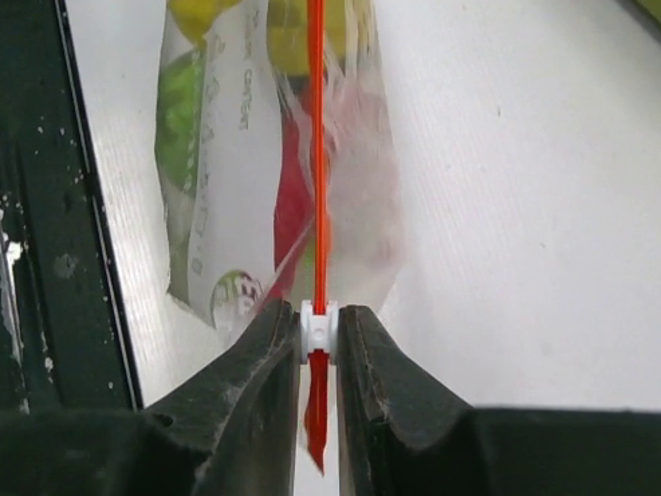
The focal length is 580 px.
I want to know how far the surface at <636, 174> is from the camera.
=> Roughly 45.2 cm from the viewpoint.
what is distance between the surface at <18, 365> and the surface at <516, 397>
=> The distance is about 34.1 cm.
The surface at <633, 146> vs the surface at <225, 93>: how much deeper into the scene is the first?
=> It's 22.5 cm farther away.
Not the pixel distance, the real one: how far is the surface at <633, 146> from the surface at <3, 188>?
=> That's roughly 47.2 cm.
